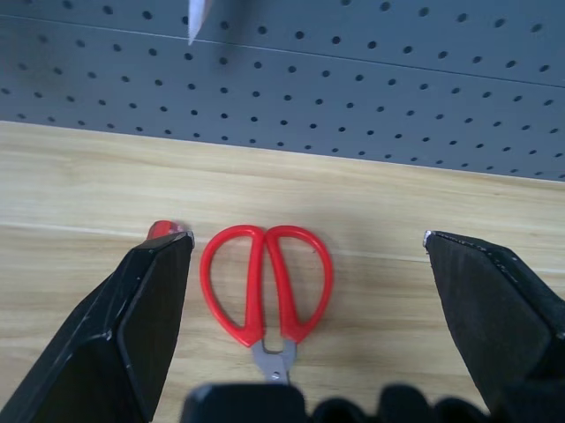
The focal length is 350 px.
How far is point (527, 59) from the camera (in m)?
0.230
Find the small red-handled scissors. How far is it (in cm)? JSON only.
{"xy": [275, 365], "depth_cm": 19.8}
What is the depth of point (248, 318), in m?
0.210
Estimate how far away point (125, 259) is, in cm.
7.7
